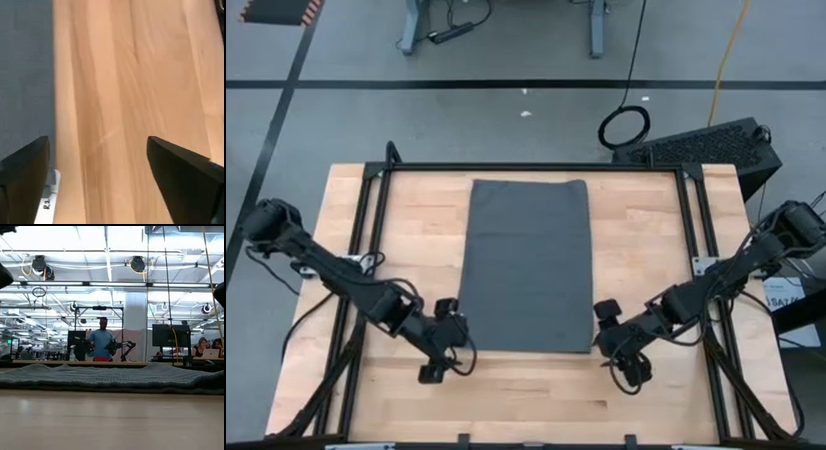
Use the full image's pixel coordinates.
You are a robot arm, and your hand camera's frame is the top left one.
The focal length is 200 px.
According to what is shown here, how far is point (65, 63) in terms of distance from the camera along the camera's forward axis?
0.196 m

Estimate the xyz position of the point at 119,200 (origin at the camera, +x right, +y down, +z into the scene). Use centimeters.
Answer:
(0.7, 8.3, 19.1)

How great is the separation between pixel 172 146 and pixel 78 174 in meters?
0.112

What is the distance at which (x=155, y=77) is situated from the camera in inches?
8.86

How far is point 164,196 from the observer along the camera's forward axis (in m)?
0.096

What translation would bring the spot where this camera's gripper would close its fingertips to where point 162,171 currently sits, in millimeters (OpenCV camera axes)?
(30, 7, -13)

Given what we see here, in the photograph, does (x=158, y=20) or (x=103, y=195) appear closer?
(x=103, y=195)

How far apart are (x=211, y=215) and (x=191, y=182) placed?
1.2 centimetres

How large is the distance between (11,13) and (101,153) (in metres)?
0.164

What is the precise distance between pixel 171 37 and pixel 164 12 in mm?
31

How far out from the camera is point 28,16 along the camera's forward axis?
192 millimetres

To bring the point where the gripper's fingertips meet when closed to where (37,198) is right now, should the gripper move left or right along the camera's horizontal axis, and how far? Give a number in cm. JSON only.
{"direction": "left", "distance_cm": 2.4}

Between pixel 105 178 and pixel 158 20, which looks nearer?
pixel 105 178

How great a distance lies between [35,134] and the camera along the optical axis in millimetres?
176

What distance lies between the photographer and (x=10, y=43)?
182 millimetres

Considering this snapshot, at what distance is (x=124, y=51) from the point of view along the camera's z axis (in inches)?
8.61

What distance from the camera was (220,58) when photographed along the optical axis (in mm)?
256

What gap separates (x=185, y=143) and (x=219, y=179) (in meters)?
0.161

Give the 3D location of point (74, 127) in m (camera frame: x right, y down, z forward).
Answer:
(-0.036, 0.015, 0.189)

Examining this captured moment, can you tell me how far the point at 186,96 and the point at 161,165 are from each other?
0.153 metres

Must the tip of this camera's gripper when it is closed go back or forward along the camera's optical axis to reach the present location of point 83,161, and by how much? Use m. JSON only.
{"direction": "forward", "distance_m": 0.077}

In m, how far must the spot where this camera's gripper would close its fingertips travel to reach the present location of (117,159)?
0.092

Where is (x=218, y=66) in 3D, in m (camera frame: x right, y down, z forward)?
(0.121, -0.053, 0.253)

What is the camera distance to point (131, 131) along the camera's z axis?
0.206 meters
